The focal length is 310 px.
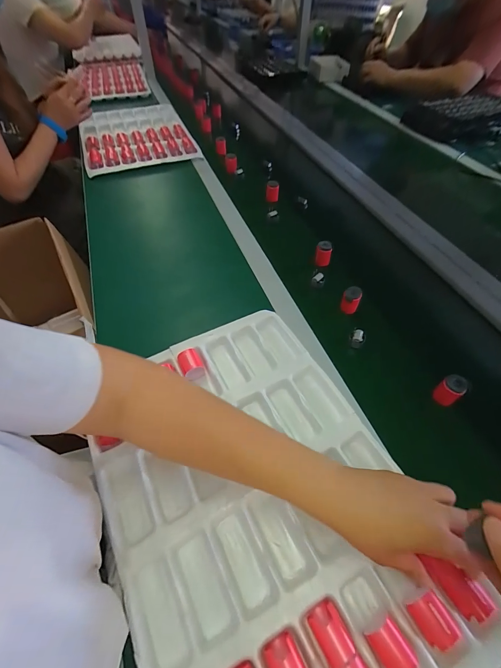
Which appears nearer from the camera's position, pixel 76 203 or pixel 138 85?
pixel 76 203

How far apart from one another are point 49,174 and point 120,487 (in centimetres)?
95.8

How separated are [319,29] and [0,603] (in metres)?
2.205

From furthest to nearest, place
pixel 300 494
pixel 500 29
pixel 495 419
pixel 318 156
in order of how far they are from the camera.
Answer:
pixel 500 29, pixel 318 156, pixel 495 419, pixel 300 494

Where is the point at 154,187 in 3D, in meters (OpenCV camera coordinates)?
(-0.250, -0.382, 0.802)

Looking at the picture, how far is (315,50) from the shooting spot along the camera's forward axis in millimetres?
1362

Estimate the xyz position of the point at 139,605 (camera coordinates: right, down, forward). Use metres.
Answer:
(-0.110, 0.271, 0.307)

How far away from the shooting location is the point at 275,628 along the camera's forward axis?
0.929 feet

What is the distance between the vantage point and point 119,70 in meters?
1.399

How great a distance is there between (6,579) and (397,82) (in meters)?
1.638

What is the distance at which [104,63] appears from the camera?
1.441 m

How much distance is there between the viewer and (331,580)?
0.304 meters

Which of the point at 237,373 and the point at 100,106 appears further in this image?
the point at 100,106

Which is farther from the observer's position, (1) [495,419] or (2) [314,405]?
(1) [495,419]

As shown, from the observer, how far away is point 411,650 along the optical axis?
266 millimetres

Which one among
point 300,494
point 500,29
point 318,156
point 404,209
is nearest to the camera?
point 300,494

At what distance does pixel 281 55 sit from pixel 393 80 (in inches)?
22.67

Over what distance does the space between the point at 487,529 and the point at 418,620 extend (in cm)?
13.7

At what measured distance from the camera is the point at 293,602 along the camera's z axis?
0.296 m

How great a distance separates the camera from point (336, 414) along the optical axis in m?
0.408

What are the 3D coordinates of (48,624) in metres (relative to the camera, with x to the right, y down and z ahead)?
(-0.117, 0.169, 0.179)

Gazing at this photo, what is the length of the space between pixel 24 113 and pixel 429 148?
1192 mm

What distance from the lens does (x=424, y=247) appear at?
2.263 feet
